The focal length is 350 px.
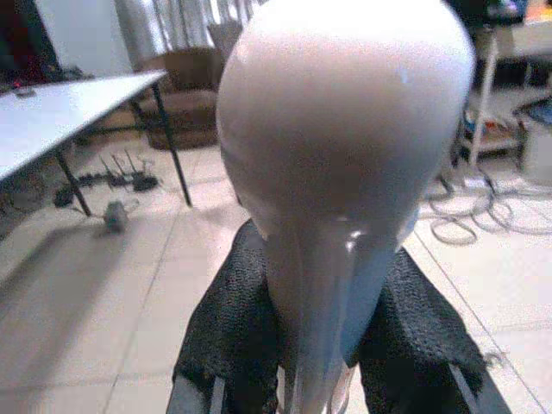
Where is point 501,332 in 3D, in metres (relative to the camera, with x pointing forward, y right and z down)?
(0.937, 0.595, 0.331)

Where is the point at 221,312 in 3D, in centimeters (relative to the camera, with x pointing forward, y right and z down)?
(6.1, -1.0, 1.8)

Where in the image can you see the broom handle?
[341,181]

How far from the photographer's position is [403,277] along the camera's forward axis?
66 mm

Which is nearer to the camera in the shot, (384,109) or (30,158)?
(384,109)

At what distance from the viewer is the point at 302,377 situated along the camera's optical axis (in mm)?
67

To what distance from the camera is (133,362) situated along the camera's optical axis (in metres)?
0.983

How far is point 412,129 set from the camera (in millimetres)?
59

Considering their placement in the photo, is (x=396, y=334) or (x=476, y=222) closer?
(x=396, y=334)

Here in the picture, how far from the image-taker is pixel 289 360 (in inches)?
2.65

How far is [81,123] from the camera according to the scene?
2.715 ft

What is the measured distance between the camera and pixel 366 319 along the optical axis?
0.061 metres

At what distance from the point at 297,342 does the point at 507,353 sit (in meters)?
1.066

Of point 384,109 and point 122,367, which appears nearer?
point 384,109

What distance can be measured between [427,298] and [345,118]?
0.115 ft

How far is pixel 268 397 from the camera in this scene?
0.062 m

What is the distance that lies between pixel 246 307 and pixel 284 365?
17mm
